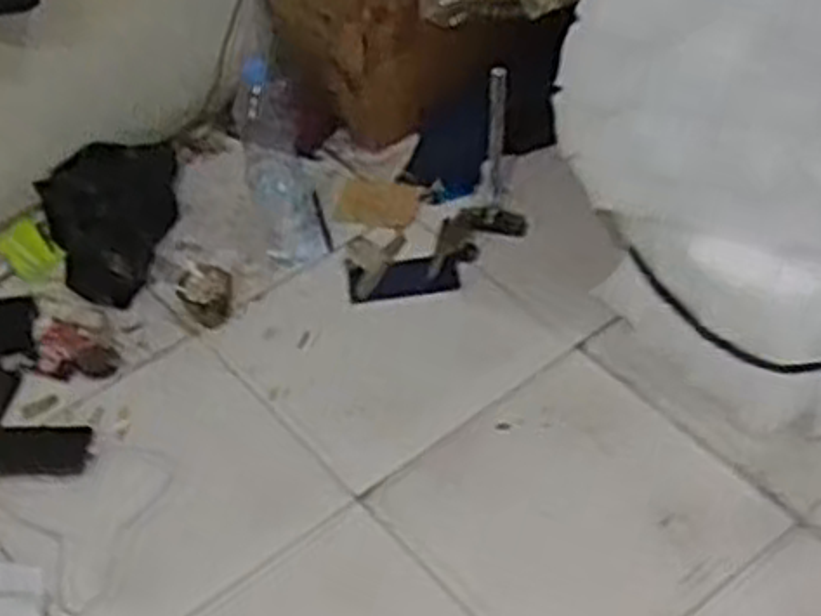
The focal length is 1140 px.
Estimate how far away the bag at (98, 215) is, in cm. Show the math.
Opposite edges: (107, 142), (107, 307)
True size ≈ 25.7 cm
Apparent size = 307 - 142 = 165 px
Depth = focal length · true size / apparent size = 1140 · 25.7 / 165 = 177.6 cm
